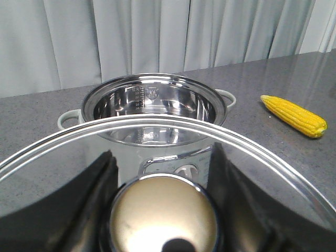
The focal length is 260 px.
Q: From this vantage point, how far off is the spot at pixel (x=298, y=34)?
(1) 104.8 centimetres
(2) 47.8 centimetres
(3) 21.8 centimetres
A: (1) 104.8 centimetres
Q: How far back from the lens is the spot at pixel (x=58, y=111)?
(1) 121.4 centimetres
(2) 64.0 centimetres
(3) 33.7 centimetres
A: (2) 64.0 centimetres
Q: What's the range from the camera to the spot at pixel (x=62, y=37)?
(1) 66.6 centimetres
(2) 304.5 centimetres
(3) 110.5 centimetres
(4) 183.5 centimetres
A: (1) 66.6 centimetres
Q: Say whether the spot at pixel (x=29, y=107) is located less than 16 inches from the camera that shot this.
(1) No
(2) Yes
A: (1) No
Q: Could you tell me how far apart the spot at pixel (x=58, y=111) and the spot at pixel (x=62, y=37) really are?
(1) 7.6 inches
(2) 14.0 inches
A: (1) 7.6 inches
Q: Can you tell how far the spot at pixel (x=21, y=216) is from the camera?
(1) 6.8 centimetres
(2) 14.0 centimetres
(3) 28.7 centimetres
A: (1) 6.8 centimetres
